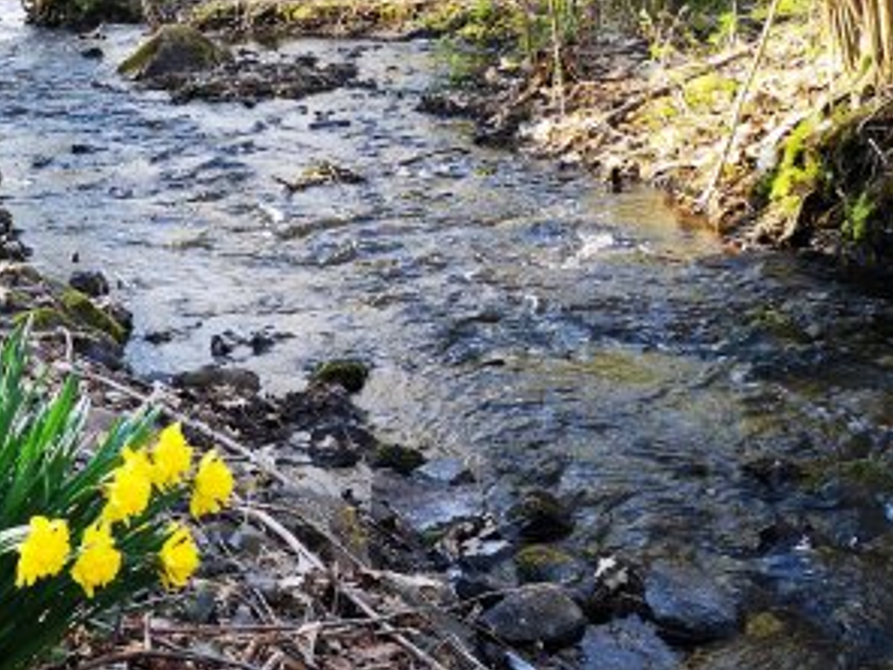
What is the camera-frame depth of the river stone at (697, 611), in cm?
302.5
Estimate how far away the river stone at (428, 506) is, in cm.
355.3
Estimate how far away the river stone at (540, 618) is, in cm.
291.4
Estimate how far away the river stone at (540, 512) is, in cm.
342.6
